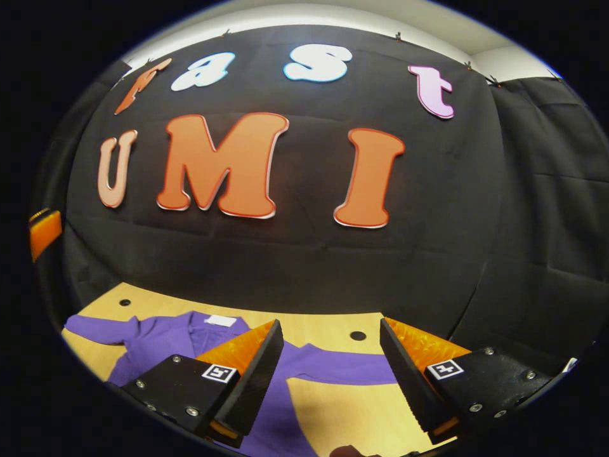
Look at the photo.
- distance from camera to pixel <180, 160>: 44.8 cm.
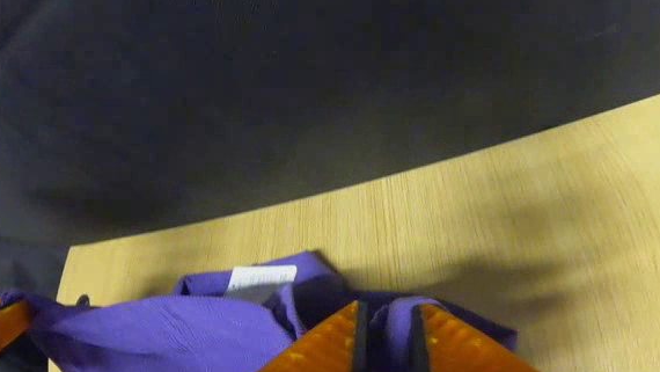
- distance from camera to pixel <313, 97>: 23.9 cm.
